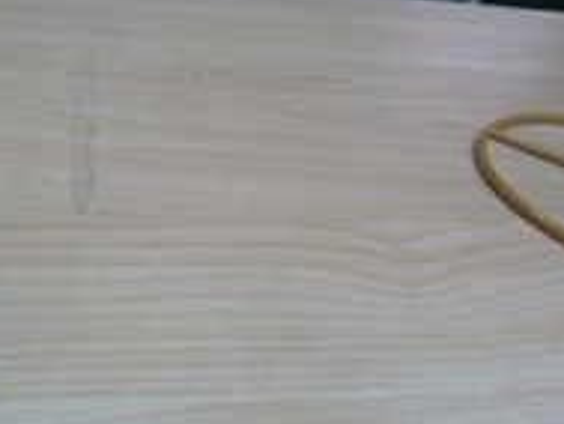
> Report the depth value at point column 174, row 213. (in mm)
roughly 253 millimeters
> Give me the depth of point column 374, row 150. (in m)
roughly 0.325 meters
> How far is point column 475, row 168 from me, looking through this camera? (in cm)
roughly 32.8 centimeters
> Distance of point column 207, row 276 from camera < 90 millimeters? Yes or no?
no
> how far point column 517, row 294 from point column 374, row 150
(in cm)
roughly 10.7 centimeters
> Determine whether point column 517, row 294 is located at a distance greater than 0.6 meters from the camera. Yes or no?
no
